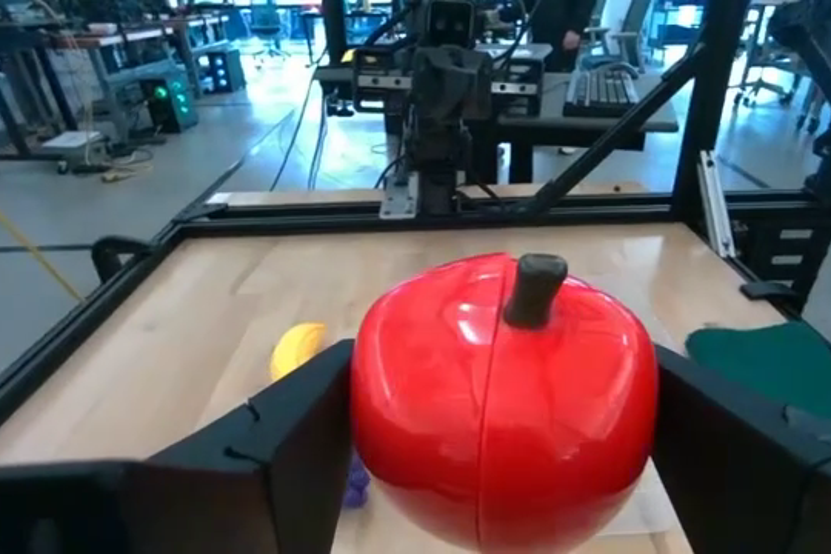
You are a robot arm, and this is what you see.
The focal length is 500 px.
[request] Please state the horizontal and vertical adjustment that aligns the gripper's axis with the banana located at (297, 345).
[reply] Left: 15.6 cm and down: 14.8 cm
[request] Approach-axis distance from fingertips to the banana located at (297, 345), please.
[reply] 29.9 cm
